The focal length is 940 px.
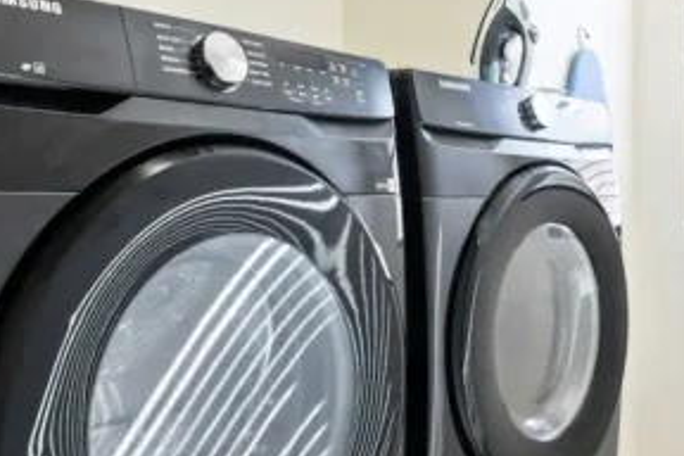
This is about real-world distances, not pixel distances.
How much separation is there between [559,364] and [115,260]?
98 cm

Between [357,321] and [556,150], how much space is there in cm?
61

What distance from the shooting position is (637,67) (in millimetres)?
2833

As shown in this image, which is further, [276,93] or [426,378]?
[426,378]

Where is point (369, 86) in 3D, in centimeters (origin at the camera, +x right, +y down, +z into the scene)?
(3, -17, 116)

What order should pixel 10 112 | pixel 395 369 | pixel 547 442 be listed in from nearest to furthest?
pixel 10 112 < pixel 395 369 < pixel 547 442

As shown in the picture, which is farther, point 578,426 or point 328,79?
point 578,426

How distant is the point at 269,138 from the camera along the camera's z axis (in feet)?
3.29

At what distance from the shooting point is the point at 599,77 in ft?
7.63

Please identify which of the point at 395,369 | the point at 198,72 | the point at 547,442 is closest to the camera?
the point at 198,72

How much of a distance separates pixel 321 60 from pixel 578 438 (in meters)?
0.83

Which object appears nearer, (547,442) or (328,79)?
(328,79)

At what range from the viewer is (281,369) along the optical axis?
3.43ft

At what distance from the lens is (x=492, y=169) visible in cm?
136

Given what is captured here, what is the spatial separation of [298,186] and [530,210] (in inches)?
20.9

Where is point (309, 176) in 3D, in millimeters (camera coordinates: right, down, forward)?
(-34, -56, 1032)

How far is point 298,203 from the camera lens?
1012mm

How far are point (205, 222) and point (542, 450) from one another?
2.55 feet

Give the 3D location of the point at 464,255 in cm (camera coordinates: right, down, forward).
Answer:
(17, 4, 129)

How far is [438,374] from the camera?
1.24 meters

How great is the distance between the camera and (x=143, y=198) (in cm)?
86

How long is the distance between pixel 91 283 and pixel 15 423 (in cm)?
13

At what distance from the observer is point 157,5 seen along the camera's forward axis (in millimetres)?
2147
